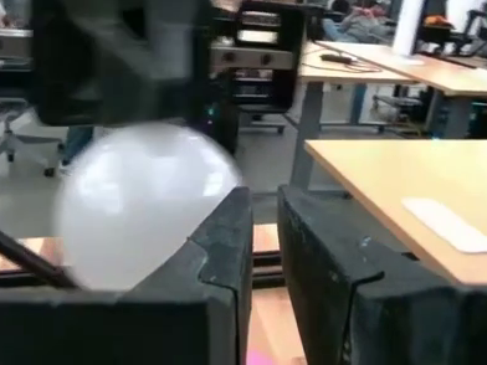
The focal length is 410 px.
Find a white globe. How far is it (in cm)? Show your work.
Position in the image: (154, 176)
Edges: (65, 265), (198, 132)
Apparent size = sqrt((198 - 65)^2 + (265 - 132)^2) = 188 px
Real size ≈ 5.3 cm
Distance from the camera = focal length * real size / apparent size = 410 * 5.3 / 188 = 11.6 cm
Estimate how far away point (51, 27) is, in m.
0.139
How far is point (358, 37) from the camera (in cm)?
367.8
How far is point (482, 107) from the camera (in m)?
2.614
